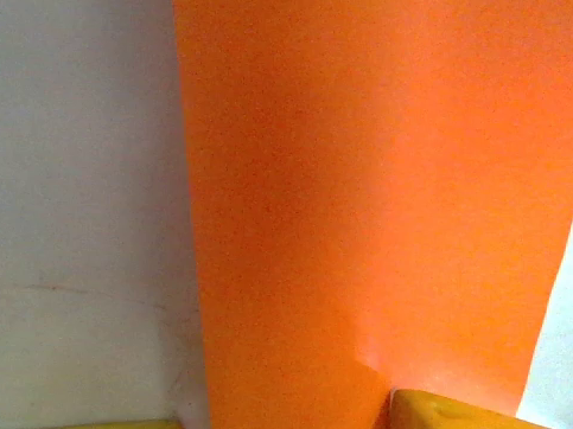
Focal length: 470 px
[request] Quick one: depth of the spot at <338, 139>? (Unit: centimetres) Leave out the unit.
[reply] 6.6
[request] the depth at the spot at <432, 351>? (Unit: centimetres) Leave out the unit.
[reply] 9.1
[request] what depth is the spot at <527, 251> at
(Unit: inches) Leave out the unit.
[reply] 3.7
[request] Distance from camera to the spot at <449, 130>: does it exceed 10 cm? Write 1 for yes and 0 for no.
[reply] 0
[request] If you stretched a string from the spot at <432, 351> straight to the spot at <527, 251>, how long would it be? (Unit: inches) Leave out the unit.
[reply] 1.1
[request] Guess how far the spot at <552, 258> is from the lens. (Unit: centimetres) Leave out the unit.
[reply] 9.8
